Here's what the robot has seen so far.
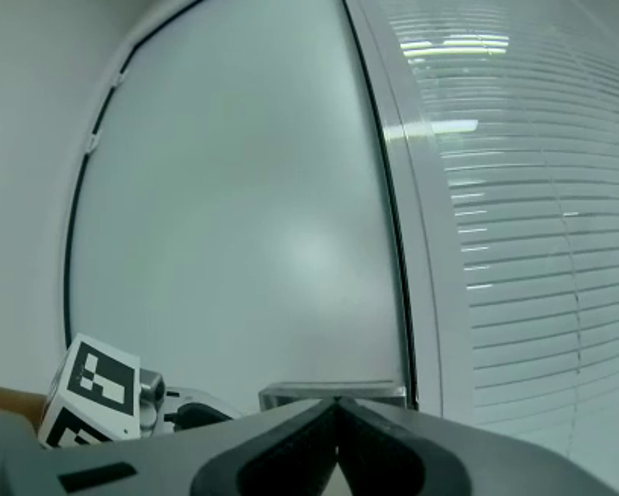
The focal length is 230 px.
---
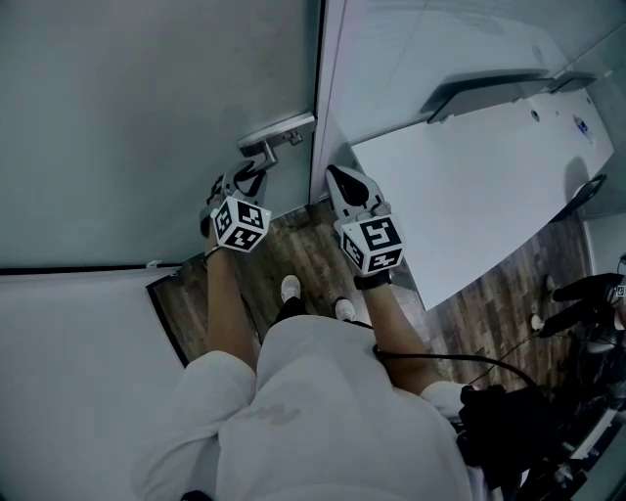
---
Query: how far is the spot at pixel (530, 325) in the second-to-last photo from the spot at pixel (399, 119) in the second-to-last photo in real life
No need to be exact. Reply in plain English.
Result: The distance is about 26cm.
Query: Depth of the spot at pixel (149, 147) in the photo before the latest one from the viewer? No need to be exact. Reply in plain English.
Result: The spot at pixel (149, 147) in the photo before the latest one sits about 44cm away.
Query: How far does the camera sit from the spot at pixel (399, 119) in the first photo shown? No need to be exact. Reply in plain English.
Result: The spot at pixel (399, 119) in the first photo shown sits about 23cm away.
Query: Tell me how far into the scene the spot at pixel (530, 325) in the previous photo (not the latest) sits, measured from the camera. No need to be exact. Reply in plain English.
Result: Estimated at 16cm.
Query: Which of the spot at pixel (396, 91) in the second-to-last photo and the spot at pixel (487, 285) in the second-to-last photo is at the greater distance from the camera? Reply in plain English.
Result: The spot at pixel (396, 91) in the second-to-last photo.
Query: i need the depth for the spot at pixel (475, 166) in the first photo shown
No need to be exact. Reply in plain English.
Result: It's 21cm away.
